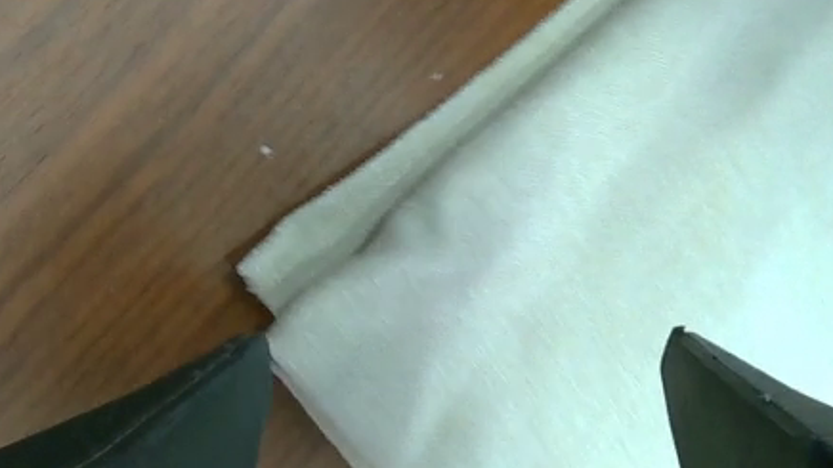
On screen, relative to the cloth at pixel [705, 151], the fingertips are lower.
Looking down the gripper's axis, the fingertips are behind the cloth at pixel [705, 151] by 10.1 cm.
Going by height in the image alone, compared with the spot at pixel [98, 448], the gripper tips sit higher.
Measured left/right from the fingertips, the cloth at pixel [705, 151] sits 7.7 cm right.
